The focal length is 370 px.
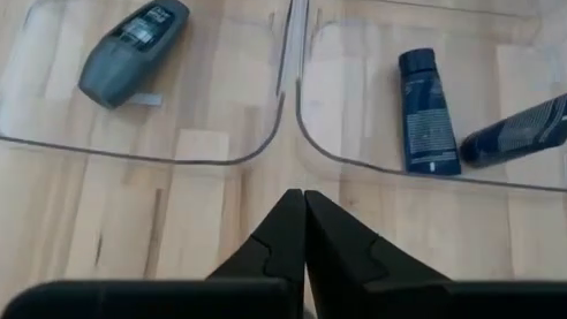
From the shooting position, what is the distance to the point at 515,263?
0.301 meters

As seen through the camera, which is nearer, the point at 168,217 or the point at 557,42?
the point at 168,217

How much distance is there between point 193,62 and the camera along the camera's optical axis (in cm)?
32.1

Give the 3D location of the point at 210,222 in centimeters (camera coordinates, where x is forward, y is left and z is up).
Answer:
(29.3, 5.8, -5.0)

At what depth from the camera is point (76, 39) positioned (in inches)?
12.60

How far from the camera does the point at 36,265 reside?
10.97 inches

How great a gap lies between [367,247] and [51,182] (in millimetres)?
300

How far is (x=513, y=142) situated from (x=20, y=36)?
0.406 metres

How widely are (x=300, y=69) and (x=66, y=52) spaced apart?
8.15 inches

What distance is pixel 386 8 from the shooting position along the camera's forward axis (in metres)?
0.343

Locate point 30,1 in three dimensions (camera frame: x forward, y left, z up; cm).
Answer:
(32.5, 23.2, 14.5)

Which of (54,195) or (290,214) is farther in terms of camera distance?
(54,195)

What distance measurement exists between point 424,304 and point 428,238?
28.3 centimetres

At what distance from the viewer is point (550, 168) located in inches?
12.57

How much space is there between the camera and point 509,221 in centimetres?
30.7

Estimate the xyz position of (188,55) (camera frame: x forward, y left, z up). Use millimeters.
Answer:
(323, 84, 92)

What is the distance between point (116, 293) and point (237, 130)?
27.9 cm

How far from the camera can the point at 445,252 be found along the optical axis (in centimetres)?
29.9

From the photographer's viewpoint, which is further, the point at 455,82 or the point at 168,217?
the point at 455,82

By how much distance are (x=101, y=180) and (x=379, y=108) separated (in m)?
0.238

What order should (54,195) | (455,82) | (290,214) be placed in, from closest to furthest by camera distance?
1. (290,214)
2. (54,195)
3. (455,82)

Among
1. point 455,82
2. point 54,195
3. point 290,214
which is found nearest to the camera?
point 290,214

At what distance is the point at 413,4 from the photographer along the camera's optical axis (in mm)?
345
